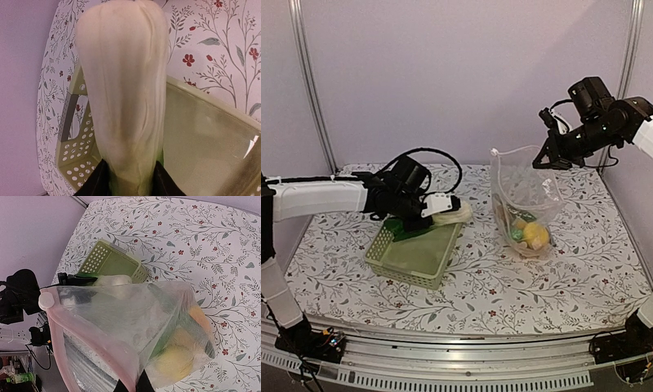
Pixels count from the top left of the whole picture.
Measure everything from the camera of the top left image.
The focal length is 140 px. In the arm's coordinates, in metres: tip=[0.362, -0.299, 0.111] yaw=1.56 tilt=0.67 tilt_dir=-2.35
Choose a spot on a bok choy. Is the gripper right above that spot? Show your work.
Bok choy: at (122, 90)
Where the gripper would land: (129, 166)
Error right in the image ≈ 0.008 m (measured in the arm's xy plane; from this camera angle, the point appears left of the landing spot)
Error up in the image ≈ 0.054 m
Image right, in the arm's axes = (cos(yaw), sin(yaw)) = (cos(1.56), sin(1.56)) = (0.011, 1.000)
Image up, in the arm's axes = (-sin(yaw), cos(yaw)) = (-1.000, 0.011)
Move = error right × image right + error up × image up = 0.008 × (0.011, 1.000) + 0.054 × (-1.000, 0.011) = (-0.054, 0.009) m
Target = tip + move = (0.362, -0.299) + (-0.054, 0.009) = (0.308, -0.290) m
Length of the move = √((-0.054)² + 0.009²) = 0.055 m
Lined up (within 0.02 m)? 0.055 ≥ 0.02, so no
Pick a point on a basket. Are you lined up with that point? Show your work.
Basket: at (77, 159)
Where the gripper would land: (129, 166)
Error right in the image ≈ -0.156 m
Error up in the image ≈ -0.067 m (measured in the arm's xy plane; from this camera angle, the point appears above the landing spot)
Image right, in the arm's axes = (cos(yaw), sin(yaw)) = (cos(1.56), sin(1.56)) = (0.011, 1.000)
Image up, in the arm's axes = (-sin(yaw), cos(yaw)) = (-1.000, 0.011)
Move = error right × image right + error up × image up = -0.156 × (0.011, 1.000) + (-0.067) × (-1.000, 0.011) = (0.065, -0.157) m
Target = tip + move = (0.362, -0.299) + (0.065, -0.157) = (0.427, -0.456) m
Length of the move = √(0.065² + (-0.157)²) = 0.170 m
Lined up (within 0.02 m)? 0.170 ≥ 0.02, so no
